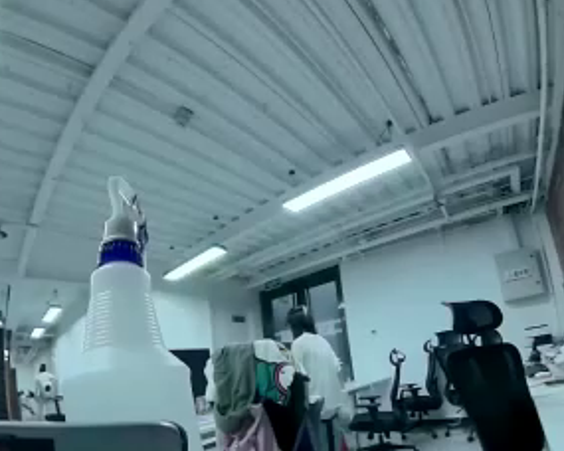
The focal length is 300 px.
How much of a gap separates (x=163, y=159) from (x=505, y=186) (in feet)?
10.673

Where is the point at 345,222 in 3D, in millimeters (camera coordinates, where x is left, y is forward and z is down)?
(-664, 3204, -46)

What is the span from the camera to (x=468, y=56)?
169.1cm

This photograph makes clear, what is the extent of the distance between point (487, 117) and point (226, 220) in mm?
2657

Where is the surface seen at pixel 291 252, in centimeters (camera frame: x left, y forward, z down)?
(-12.9, 416.6, 35.8)

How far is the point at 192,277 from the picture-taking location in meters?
4.218

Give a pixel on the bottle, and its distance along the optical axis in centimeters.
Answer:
[123, 368], 15.1 centimeters

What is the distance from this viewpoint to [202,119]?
2.171 m

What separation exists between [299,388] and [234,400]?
284 millimetres

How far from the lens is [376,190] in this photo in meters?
3.016

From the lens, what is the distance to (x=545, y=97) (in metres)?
1.412

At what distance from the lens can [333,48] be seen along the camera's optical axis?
1.752 meters

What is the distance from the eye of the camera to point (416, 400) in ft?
8.051

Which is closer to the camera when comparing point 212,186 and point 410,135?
point 410,135

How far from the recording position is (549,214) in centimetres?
236.6

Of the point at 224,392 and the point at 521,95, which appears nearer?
the point at 224,392

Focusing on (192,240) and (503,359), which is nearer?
(503,359)

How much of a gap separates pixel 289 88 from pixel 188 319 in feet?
10.158
